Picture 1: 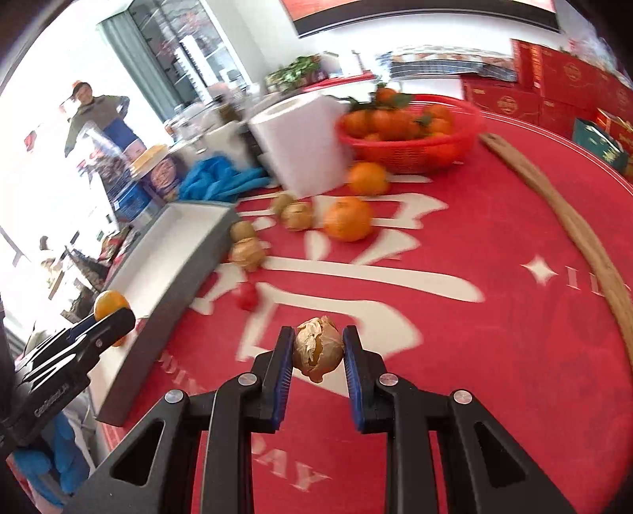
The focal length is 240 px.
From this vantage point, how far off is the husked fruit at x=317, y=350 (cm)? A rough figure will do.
around 10 cm

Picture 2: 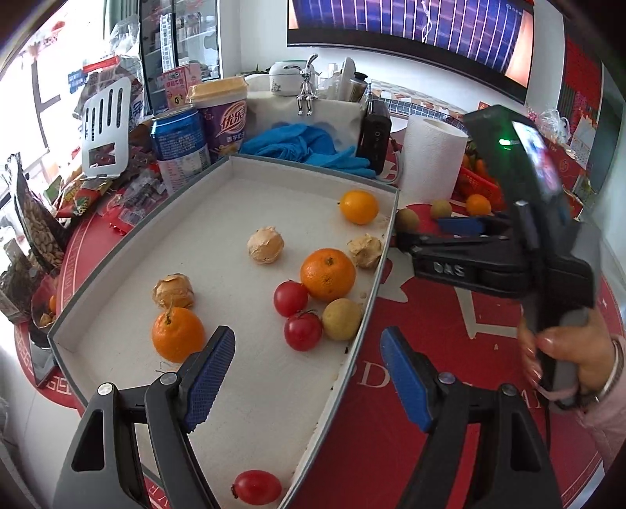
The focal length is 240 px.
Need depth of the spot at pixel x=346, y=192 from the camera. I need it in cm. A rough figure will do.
around 24 cm

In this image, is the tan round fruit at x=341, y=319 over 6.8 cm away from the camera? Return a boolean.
true

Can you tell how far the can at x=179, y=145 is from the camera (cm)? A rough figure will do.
around 20 cm

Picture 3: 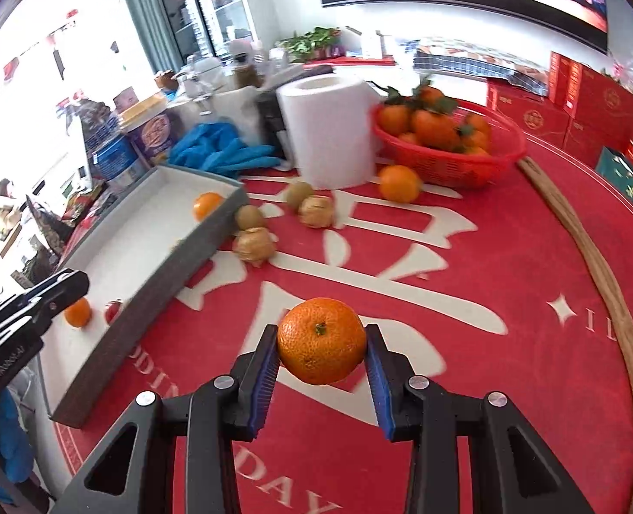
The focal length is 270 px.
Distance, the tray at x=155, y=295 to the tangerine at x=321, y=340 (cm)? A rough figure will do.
around 16 cm

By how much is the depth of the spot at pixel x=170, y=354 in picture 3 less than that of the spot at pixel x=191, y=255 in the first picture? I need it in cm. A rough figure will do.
4 cm

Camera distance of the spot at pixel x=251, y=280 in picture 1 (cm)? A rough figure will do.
around 21 cm

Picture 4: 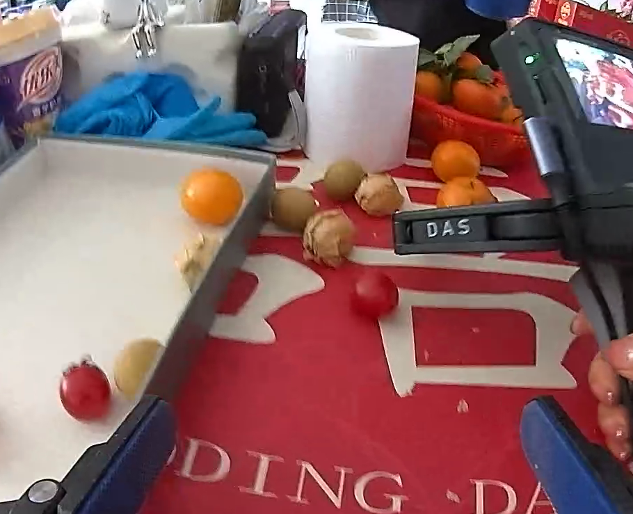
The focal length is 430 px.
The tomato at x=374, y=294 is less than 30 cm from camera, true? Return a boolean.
true

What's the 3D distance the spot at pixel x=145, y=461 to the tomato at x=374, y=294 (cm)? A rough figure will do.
around 13 cm

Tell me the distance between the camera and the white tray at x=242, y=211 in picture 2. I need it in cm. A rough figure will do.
around 24 cm

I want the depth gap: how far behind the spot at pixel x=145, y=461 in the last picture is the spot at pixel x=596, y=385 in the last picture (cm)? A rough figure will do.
around 6 cm

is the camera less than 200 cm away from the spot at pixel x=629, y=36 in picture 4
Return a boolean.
true

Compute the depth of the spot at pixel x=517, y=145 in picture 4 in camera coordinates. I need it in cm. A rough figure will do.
around 30 cm

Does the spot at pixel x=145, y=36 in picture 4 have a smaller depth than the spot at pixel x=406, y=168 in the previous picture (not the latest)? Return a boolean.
false

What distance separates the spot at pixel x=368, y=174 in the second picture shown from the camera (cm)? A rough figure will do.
around 28 cm

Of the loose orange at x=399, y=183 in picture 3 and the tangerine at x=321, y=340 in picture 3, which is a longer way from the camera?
the loose orange

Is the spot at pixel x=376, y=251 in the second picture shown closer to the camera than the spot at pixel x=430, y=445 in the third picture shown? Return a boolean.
false

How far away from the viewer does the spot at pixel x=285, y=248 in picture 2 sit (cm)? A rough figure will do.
around 21 cm

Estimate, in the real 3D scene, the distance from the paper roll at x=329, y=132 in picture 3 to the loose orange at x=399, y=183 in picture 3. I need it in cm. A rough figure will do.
around 7 cm

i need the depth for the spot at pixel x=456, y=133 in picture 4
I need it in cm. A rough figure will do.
around 31 cm

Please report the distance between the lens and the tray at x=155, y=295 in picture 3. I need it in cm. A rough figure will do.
around 18 cm

